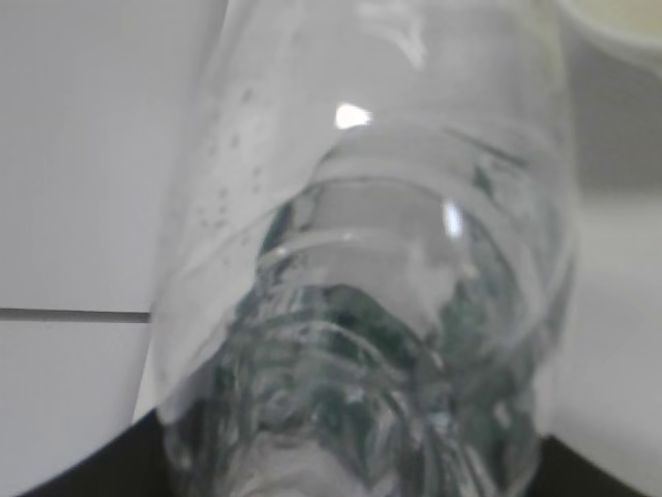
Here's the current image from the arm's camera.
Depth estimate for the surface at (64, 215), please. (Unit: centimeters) 33.1 centimeters
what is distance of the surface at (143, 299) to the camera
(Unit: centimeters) 37.7 centimeters
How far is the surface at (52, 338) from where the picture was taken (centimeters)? 33.9 centimeters
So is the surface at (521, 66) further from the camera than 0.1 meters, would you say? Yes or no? yes
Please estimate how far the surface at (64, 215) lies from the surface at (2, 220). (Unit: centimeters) 3.5 centimeters
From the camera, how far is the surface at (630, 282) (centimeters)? 18.8 centimeters
